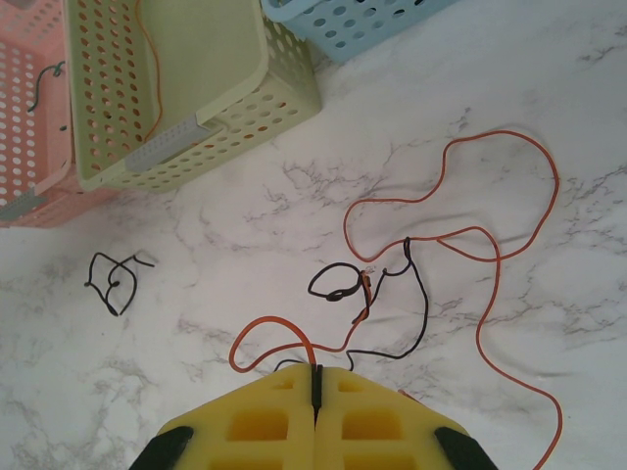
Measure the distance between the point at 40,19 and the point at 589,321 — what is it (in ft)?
2.20

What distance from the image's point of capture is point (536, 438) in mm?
214

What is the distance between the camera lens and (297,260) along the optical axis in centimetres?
30.6

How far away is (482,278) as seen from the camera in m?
0.24

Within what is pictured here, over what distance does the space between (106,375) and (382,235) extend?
0.35m

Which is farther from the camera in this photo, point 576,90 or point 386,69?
point 386,69

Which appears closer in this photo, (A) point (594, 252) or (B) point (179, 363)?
(A) point (594, 252)

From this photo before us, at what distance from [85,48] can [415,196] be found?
0.34m

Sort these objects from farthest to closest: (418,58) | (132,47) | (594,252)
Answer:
(132,47) > (418,58) > (594,252)

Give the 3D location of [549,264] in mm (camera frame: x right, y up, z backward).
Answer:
(134, -15, -219)

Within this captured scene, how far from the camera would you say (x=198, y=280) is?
36.0 centimetres

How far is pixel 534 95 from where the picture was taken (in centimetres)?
23.0

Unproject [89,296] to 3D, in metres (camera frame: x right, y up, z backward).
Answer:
(-0.261, -0.068, -0.448)

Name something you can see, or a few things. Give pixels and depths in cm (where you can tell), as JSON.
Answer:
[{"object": "black cable", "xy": [426, 311]}, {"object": "long red-orange cable", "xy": [478, 328]}, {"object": "blue basket", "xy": [344, 30], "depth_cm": 25.9}]

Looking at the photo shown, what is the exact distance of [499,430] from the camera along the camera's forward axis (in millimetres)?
223

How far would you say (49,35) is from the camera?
0.52 metres

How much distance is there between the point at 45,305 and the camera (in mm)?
497

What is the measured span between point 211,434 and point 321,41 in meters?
0.26
